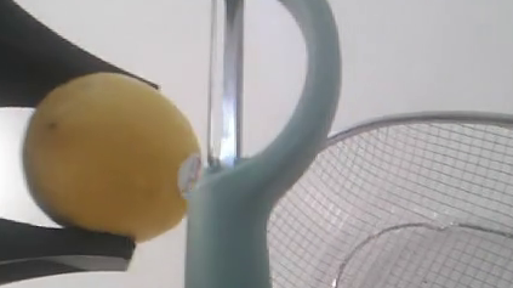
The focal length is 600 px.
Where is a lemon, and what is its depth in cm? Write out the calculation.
Position in the image: (108, 142)
Edge pixels: (92, 230), (127, 76)
Span in the image = √((127 − 92)² + (230 − 76)²) = 158 px
Physical span ≈ 5.2 cm
Distance = focal length × physical span ÷ span in the image = 600 × 5.2 ÷ 158 = 19.7 cm
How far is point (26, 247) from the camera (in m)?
0.189
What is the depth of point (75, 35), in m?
0.645
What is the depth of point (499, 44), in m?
0.438
